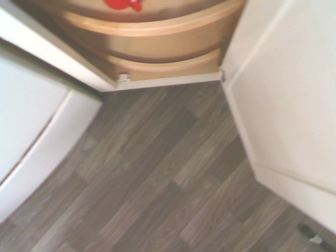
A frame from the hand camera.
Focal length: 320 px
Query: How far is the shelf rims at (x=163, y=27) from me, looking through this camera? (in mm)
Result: Approximately 575 mm.
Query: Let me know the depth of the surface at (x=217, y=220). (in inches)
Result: Approximately 39.5 in.
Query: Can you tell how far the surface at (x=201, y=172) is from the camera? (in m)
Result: Approximately 1.012 m.
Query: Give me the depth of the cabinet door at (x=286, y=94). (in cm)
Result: Approximately 42.5 cm.
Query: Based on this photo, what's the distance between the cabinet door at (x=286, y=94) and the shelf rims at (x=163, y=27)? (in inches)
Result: Approximately 10.3 in.
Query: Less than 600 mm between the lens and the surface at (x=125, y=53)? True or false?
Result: False.
